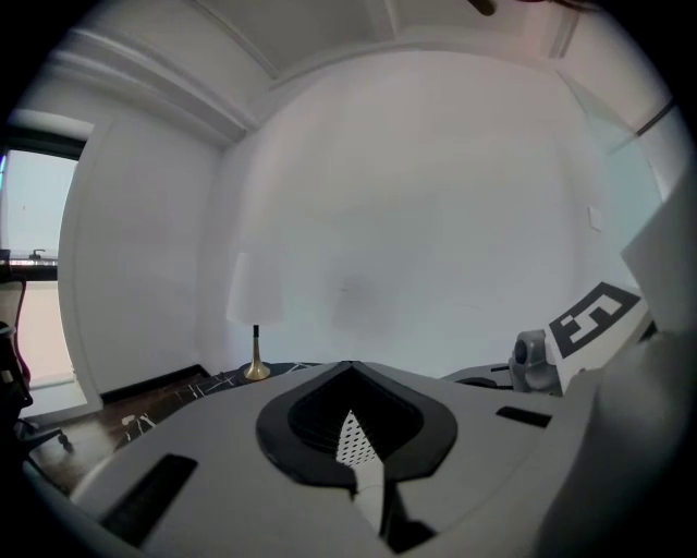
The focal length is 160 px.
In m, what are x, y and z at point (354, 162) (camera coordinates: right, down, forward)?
(0.022, -0.477, 0.589)

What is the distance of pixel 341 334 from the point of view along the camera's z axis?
0.610m

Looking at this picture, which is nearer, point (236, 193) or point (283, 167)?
point (283, 167)

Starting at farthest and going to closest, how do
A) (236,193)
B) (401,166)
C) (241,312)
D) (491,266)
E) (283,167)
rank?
1. (236,193)
2. (283,167)
3. (401,166)
4. (491,266)
5. (241,312)

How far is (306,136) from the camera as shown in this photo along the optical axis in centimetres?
67.8

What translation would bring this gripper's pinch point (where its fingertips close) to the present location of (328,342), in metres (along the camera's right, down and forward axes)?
(-0.091, 0.199, 0.518)

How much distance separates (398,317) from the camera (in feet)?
1.766

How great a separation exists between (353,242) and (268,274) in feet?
1.057

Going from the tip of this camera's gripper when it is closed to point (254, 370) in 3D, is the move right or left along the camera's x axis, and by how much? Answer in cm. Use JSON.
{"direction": "left", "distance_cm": 29.1}

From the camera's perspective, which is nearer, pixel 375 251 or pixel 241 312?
pixel 241 312

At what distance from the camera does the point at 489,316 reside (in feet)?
1.422

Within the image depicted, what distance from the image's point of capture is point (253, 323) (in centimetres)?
36.0

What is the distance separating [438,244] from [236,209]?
1096mm

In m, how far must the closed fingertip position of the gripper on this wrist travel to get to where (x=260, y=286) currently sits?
0.350

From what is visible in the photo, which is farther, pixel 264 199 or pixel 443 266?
pixel 264 199

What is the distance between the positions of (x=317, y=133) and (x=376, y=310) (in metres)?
0.879

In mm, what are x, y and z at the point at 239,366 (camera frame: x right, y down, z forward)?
(-696, 553, 856)

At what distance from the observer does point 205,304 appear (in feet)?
3.296

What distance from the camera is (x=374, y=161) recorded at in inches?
22.06

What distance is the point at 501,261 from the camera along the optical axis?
0.419 metres

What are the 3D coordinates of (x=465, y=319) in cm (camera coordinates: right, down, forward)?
(37.8, 13.1, 46.2)

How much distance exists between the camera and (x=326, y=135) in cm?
63.6

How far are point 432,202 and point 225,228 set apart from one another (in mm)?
1155

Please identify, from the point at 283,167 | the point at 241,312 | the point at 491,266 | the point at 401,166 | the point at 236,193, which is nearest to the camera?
the point at 241,312

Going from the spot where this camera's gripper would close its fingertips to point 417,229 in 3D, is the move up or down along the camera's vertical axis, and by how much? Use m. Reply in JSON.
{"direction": "up", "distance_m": 0.222}

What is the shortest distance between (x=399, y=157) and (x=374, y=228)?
11.89 inches

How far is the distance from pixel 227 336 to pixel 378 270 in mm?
1033
